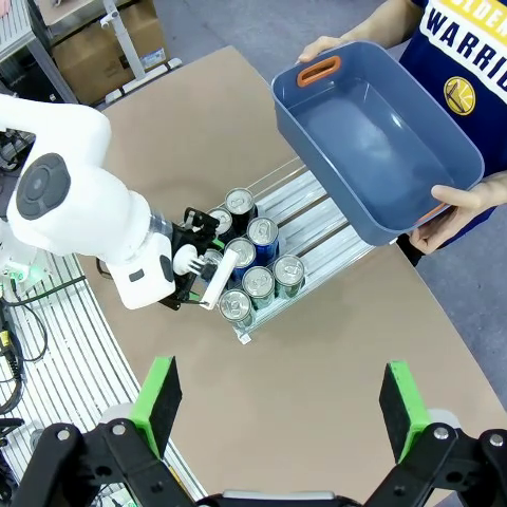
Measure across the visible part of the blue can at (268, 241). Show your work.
Actual span ≈ 4.4 cm
Endpoints: (251, 241), (278, 241)
Apparent span = 278 - 251 = 27 px
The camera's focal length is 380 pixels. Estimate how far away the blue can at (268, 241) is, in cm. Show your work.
Depth = focal length · actual span / apparent span = 380 · 4.4 / 27 = 61.9 cm
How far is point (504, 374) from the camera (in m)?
1.545
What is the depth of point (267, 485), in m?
0.646
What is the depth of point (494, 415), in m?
0.668
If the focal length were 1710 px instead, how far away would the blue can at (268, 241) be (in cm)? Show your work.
Depth = focal length · actual span / apparent span = 1710 · 4.4 / 27 = 278.7 cm
